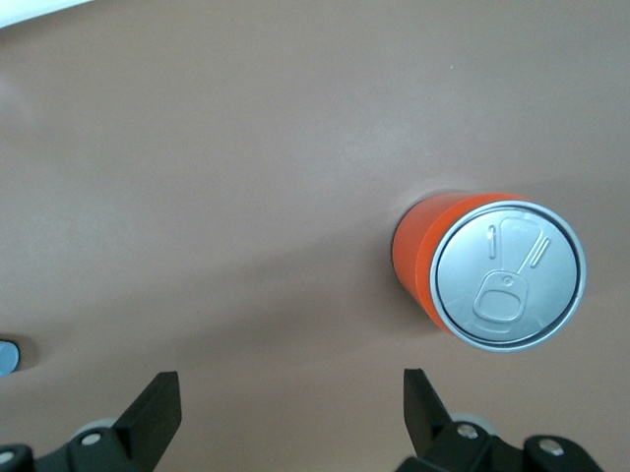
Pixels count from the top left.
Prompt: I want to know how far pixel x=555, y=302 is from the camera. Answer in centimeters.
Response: That's 40.5 cm.

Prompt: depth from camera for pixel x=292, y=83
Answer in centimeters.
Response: Depth: 58.3 cm.

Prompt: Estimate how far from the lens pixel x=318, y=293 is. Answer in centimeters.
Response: Roughly 62.1 cm.

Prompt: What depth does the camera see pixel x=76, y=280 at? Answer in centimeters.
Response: Roughly 63.8 cm from the viewpoint.

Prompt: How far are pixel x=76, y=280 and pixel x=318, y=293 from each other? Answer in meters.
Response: Best guess: 0.410 m.

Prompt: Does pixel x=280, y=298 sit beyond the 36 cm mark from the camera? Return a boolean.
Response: True

